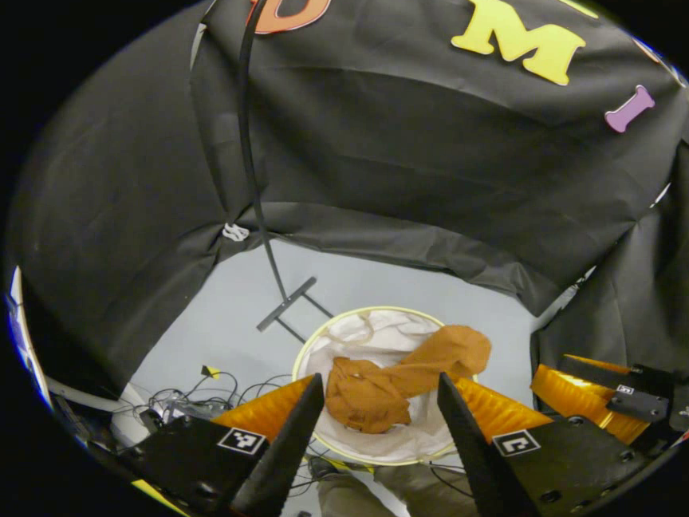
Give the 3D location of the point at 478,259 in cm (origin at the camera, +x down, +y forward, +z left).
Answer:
(0.2, 95.1, -55.4)

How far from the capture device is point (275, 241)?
3.844ft

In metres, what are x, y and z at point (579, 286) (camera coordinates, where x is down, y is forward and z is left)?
(0.127, 0.746, -1.002)

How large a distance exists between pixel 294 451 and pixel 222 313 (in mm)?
990

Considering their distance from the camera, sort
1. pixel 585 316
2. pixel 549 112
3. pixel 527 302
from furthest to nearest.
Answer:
pixel 527 302 > pixel 585 316 > pixel 549 112

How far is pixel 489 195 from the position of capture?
26.18 inches

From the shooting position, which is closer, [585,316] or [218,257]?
[585,316]

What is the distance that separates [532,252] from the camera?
77.1 cm

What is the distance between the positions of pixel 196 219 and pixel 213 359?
0.612 m

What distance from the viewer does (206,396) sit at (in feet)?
2.316

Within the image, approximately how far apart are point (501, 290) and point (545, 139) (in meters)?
0.838

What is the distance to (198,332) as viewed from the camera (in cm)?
86.7

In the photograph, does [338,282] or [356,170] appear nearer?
[356,170]

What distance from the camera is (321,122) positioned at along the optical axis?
0.620 m

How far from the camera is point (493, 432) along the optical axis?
6.6 centimetres

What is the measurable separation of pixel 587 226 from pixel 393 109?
2.524 ft

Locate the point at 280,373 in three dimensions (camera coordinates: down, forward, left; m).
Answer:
(0.450, 0.793, 0.241)

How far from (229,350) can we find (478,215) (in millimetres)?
1043

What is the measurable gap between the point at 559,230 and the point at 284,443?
3.185 feet

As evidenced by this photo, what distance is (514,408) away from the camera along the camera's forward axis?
0.075 metres

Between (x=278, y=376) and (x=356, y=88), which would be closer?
(x=356, y=88)

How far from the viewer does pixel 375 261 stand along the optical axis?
112.5 centimetres

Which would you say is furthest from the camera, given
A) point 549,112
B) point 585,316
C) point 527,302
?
point 527,302
